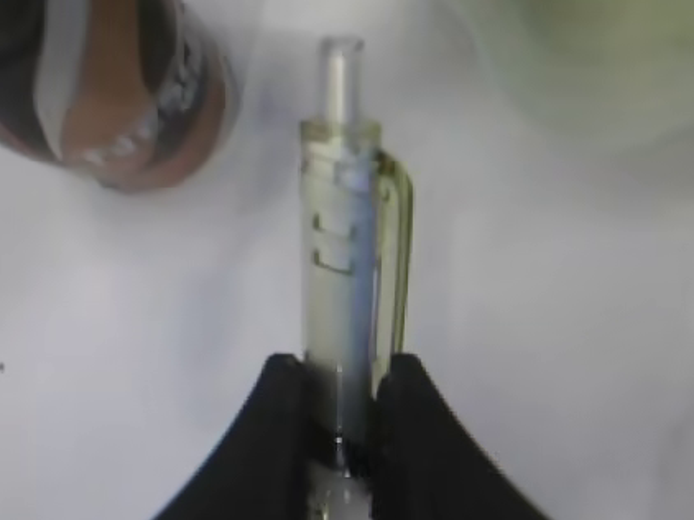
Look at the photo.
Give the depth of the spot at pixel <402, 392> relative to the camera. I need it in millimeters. Somewhere near 104 mm.
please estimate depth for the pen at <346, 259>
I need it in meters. The depth is 0.108 m.
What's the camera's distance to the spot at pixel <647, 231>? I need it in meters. I'd estimate 0.250 m.
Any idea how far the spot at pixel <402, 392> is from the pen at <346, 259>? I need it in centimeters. It comes to 1.9 cm.
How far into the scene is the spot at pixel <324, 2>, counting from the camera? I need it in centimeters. 25.9 cm or so.
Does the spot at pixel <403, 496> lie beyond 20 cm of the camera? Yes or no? No.
